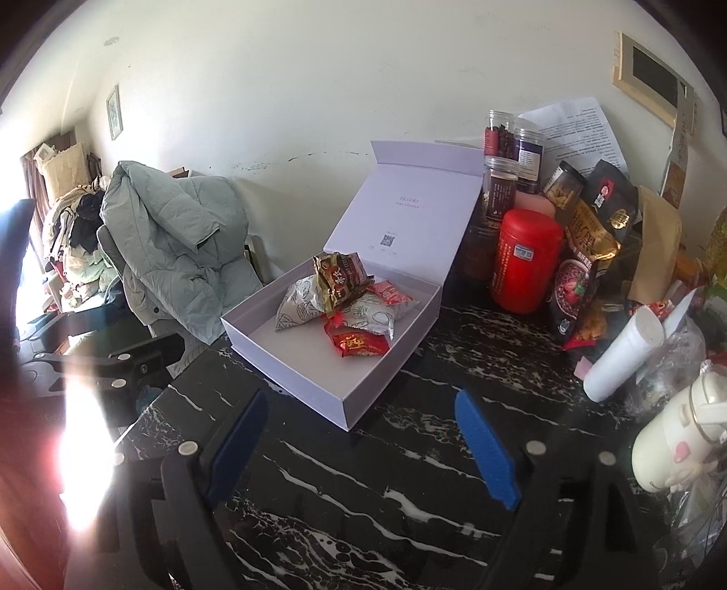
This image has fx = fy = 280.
Can you tell how far the grey-green jacket at (177, 240) is from the camera, in inches? Answer in JSON.
=> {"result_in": 27.8}
Would you say the surface at (415, 81) is behind the brown-gold packet at (338, 274), depth-wise, from the camera's view? Answer in JSON.
=> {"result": true}
What depth does the camera see the red canister at (527, 261) at, in inches? Answer in JSON.
=> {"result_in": 13.8}
i need the depth for the white patterned pouch at (296, 304)
Report lengths in inches. Answer in JSON.
=> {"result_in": 15.5}
In the actual world, the red packet at (358, 343) is how far from the black marble table at (363, 476), in inches? Answer in JSON.
=> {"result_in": 6.4}
